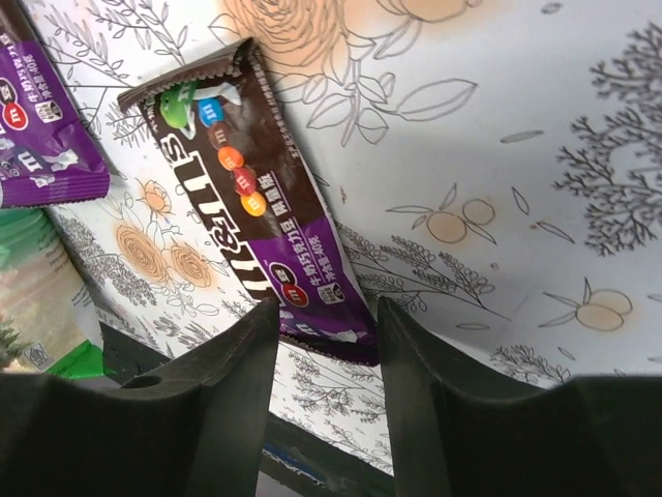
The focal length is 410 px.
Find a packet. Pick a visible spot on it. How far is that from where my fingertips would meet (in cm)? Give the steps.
Where the fingertips would meet: at (327, 305), depth ≈ 14.9 cm
Packet: at (210, 111), depth ≈ 11.9 cm
Forward = object depth − fingertip depth = 11.9 − 14.9 = -3.0 cm
Right of the fingertips ≈ -3.4 cm
Down from the fingertips ≈ -6.1 cm
Straight-line distance = √(forward² + right² + down²) = √((-3.0)² + (-3.4)² + (-6.1)²) = 7.6 cm
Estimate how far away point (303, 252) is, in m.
0.135
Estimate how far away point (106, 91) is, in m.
0.161
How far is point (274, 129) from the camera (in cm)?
11.8
